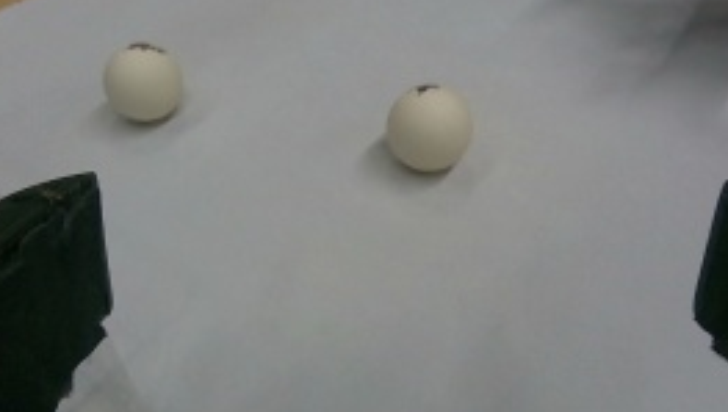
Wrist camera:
How far is the point at 51,100 from where the picture was taken? Roughly is fine. Answer in a sentence.
The distance between the lens and the point at 51,100 is 326 mm.
How far is the point at 665,261 from where the picture was taken? Roughly is fine. Answer in a sentence.
The distance between the lens and the point at 665,261 is 254 mm.
How far is the point at 267,264 from where the picture was taken? Roughly is fine. Answer in a sentence.
The distance between the lens and the point at 267,264 is 251 mm.
How far is the point at 626,236 from where the picture was taken? Roughly is fine. Answer in a sentence.
The distance between the lens and the point at 626,236 is 263 mm.
How far is the point at 361,374 from where the picture was taken? Roughly is fine. Answer in a sentence.
The distance between the lens and the point at 361,374 is 218 mm.
How far is the point at 411,211 from where the picture was taken? Roughly is fine. Answer in a sentence.
The distance between the lens and the point at 411,211 is 272 mm.
What depth would a depth sensor at the camera report for the point at 305,40? Roughly is fine. Answer in a sentence.
The point at 305,40 has a depth from the camera of 370 mm.
